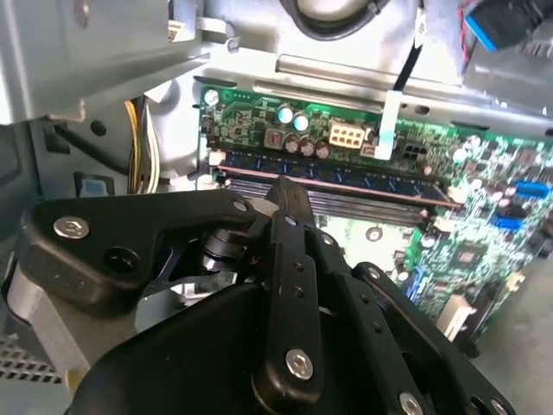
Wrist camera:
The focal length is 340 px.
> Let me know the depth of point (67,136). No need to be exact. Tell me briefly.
In camera coordinates, point (67,136) has a depth of 21 cm.
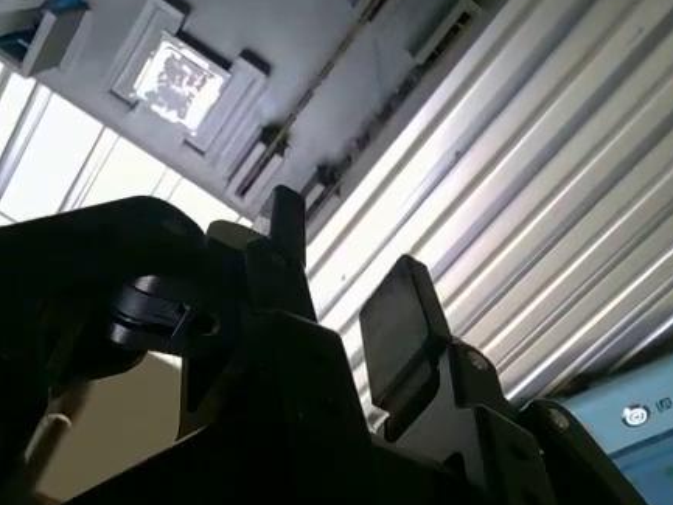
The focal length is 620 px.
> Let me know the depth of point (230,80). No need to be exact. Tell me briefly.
In camera coordinates, point (230,80) has a depth of 30 cm.
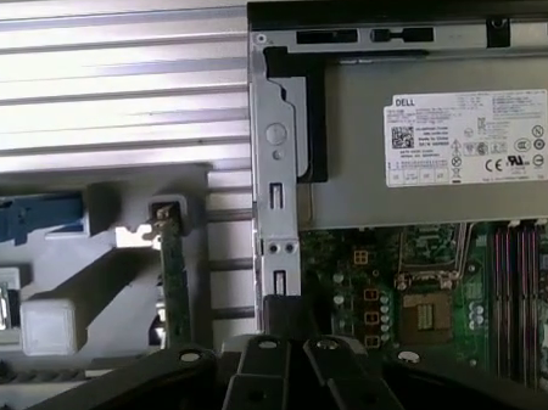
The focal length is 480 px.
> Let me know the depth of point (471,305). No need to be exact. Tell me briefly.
In camera coordinates, point (471,305) has a depth of 38 cm.
